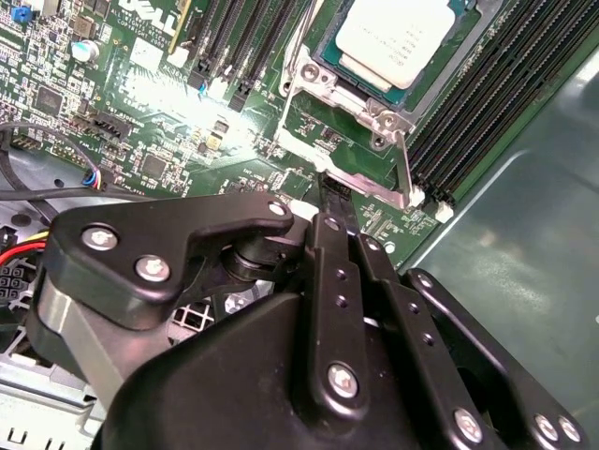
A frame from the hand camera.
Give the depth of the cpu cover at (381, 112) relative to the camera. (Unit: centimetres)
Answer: 18.6 centimetres
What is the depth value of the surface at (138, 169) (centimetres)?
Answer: 20.6 centimetres
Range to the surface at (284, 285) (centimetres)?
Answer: 11.8 centimetres
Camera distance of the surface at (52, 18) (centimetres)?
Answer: 16.8 centimetres
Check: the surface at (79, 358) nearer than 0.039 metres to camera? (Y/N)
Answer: N
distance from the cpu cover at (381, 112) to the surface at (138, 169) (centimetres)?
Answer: 13.5 centimetres
